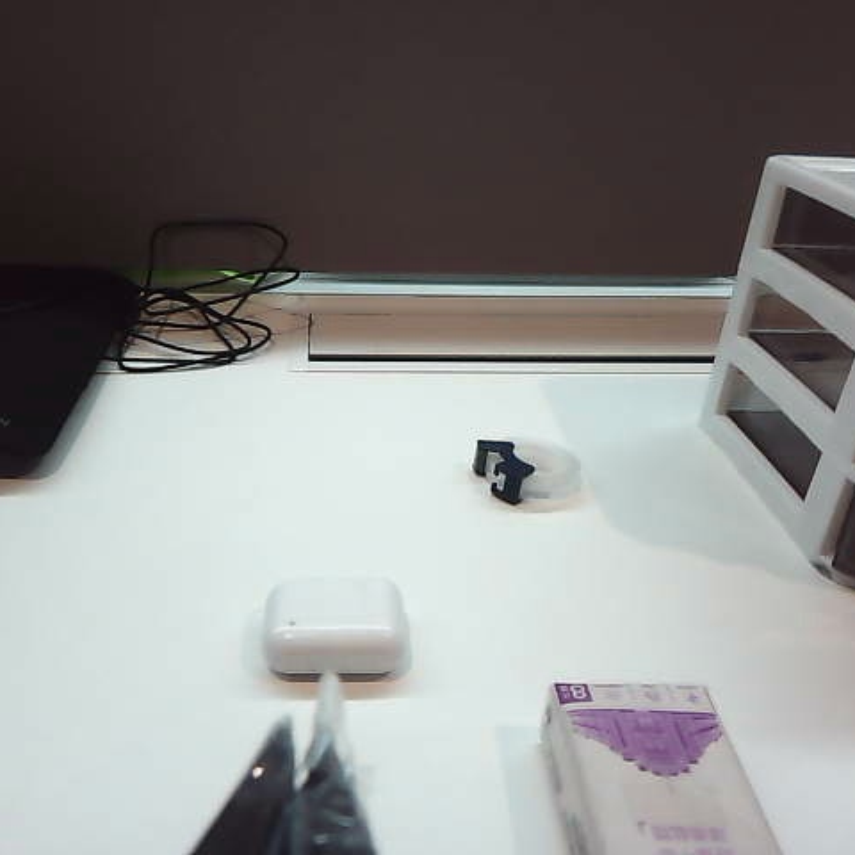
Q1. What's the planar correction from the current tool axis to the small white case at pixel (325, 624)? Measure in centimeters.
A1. The gripper should go 1.4 centimeters left and 13.5 centimeters down.

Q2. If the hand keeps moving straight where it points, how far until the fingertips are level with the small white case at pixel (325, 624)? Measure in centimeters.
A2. 16.9 centimeters ahead.

